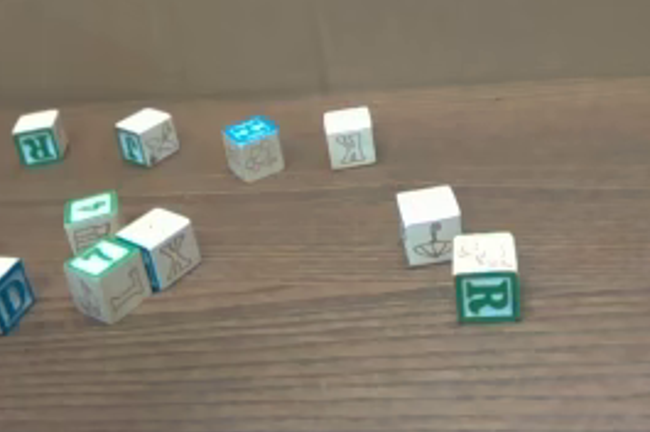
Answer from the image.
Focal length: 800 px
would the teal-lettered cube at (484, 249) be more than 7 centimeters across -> no
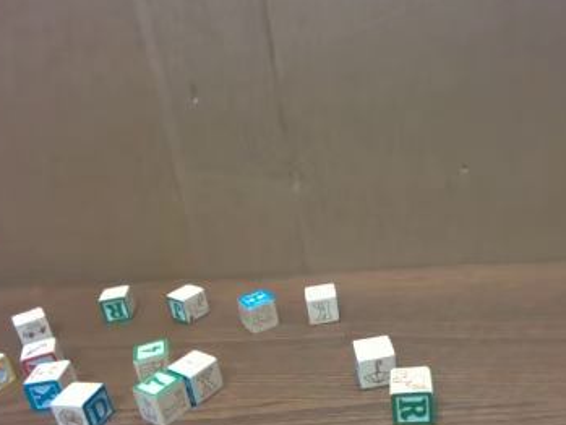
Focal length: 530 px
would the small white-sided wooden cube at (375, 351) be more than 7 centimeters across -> no
